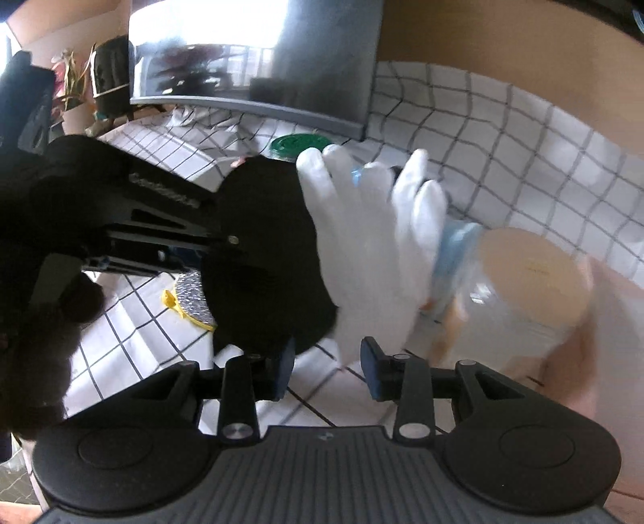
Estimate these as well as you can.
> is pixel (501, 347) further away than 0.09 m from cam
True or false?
true
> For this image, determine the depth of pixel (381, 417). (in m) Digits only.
0.180
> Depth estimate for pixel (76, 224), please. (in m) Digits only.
0.096
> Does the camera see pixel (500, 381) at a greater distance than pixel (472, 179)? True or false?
false
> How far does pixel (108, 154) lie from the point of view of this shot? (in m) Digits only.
0.081
